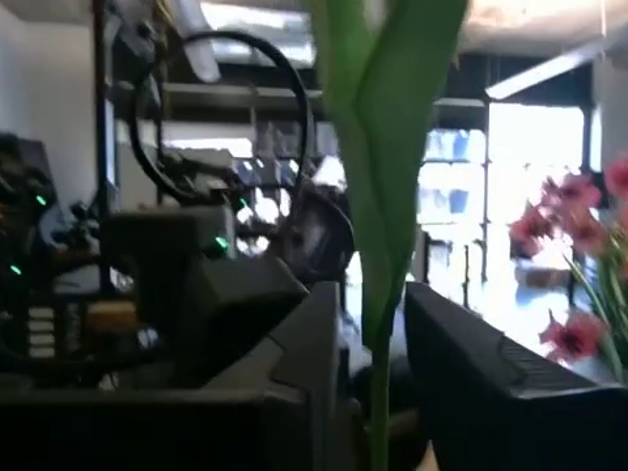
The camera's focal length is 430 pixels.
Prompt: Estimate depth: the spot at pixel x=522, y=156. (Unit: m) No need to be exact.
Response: 4.7 meters.

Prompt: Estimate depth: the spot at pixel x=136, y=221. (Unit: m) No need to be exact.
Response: 0.2 meters.

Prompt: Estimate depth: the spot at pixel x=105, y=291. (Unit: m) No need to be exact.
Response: 1.6 meters.

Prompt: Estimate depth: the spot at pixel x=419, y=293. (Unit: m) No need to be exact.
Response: 0.1 meters.

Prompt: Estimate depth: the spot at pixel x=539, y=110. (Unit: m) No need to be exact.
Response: 4.7 meters.

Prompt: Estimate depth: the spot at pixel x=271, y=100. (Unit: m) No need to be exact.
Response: 4.7 meters.

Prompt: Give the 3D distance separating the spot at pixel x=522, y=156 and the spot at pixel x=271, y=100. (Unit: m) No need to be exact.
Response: 2.9 meters.

